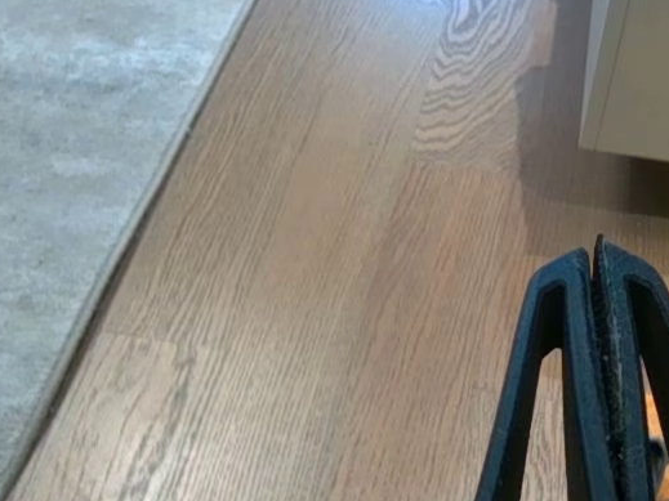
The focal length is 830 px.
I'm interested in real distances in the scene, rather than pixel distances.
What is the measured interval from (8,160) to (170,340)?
1.083 feet

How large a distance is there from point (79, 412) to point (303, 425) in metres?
0.21

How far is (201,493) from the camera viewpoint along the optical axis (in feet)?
2.61

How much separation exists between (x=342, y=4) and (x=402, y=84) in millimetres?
188

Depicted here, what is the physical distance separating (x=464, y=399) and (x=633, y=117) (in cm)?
34.4

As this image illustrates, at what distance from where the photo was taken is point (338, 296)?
0.92 metres

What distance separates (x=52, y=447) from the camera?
0.84 meters

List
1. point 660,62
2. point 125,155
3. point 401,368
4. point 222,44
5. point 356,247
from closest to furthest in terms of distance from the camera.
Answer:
1. point 660,62
2. point 401,368
3. point 356,247
4. point 125,155
5. point 222,44

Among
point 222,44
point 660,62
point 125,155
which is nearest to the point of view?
point 660,62

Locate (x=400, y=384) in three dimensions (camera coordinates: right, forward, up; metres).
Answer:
(0.067, 0.844, -0.136)

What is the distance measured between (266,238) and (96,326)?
19.8 centimetres

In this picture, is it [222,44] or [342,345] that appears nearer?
[342,345]

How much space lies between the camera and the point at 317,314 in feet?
2.98

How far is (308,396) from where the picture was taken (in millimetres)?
847

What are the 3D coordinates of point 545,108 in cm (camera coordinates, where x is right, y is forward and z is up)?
(28.0, 108.6, 19.1)

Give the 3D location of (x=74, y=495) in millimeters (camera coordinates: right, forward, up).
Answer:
(-232, 809, -225)

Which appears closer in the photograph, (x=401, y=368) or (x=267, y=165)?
(x=401, y=368)

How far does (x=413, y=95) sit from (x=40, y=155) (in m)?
0.45

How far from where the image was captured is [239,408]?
84.5 centimetres

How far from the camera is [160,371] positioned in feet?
2.90

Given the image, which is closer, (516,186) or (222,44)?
(516,186)

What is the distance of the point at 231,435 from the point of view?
2.715ft

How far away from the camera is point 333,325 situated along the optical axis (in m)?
0.90
